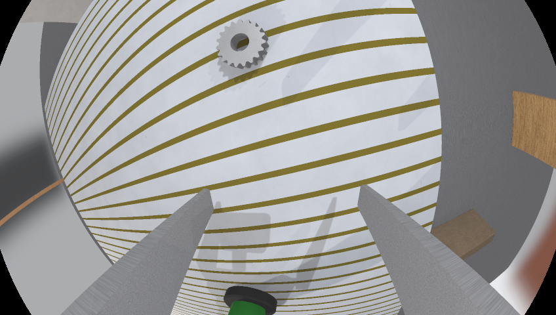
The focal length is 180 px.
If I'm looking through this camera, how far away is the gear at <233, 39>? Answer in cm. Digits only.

11.2

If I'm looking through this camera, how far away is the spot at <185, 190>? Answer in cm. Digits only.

17.7

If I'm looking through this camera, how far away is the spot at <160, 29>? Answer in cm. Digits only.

12.0

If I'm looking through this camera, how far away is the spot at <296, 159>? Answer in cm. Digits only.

14.8

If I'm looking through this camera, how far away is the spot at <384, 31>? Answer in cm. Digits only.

10.1

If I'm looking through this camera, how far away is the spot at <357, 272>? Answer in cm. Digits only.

18.9

